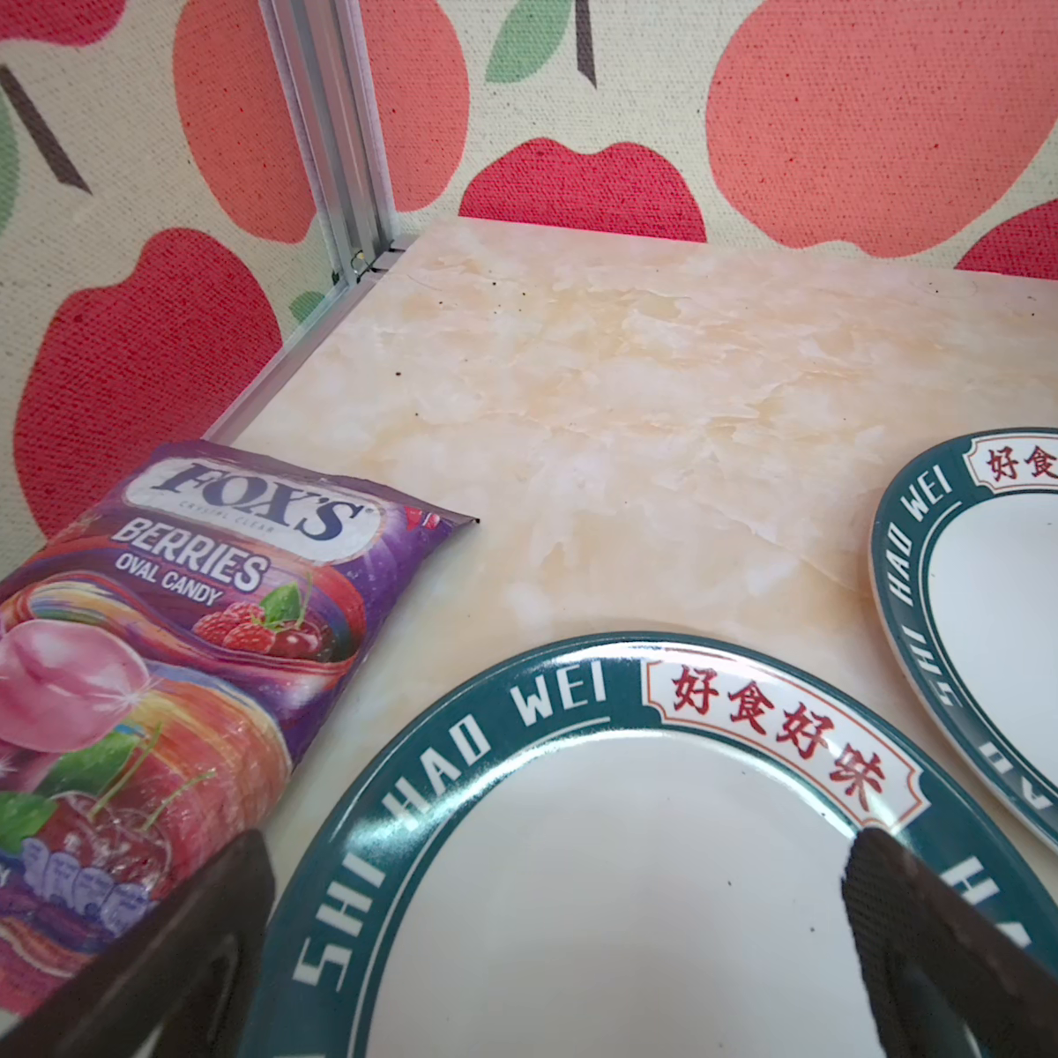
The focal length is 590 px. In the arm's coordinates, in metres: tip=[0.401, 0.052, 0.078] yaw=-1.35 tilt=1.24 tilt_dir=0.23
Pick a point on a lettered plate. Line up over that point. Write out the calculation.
Lettered plate: pixel (624, 924)
Going straight down, the gripper lands at: (563, 948)
Error right in the picture ≈ 0.014 m
Error up in the picture ≈ 0.004 m
Picture right, in the arm's axes = (cos(yaw), sin(yaw)) = (cos(-1.35), sin(-1.35)) = (0.219, -0.976)
Picture up, in the arm's axes = (-sin(yaw), cos(yaw)) = (0.976, 0.219)
Move = error right × picture right + error up × picture up = 0.014 × (0.219, -0.976) + 0.004 × (0.976, 0.219) = (0.007, -0.013) m
Goal = tip + move = (0.401, 0.052) + (0.007, -0.013) = (0.408, 0.039) m
Distance to move = √(0.007² + (-0.013)²) = 0.015 m
Lined up before moving (within 0.02 m)? 0.015 < 0.02, so yes
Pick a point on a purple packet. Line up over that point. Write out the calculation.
Purple packet: pixel (93, 697)
Going straight down, the gripper lands at: (563, 948)
Error right in the picture ≈ -0.121 m
Error up in the picture ≈ 0.048 m
Picture right, in the arm's axes = (cos(yaw), sin(yaw)) = (cos(-1.35), sin(-1.35)) = (0.219, -0.976)
Picture up, in the arm's axes = (-sin(yaw), cos(yaw)) = (0.976, 0.219)
Move = error right × picture right + error up × picture up = -0.121 × (0.219, -0.976) + 0.048 × (0.976, 0.219) = (0.020, 0.129) m
Goal = tip + move = (0.401, 0.052) + (0.020, 0.129) = (0.421, 0.181) m
Distance to move = √(0.020² + 0.129²) = 0.131 m
Lined up before moving (within 0.02 m)? 0.131 ≥ 0.02, so no
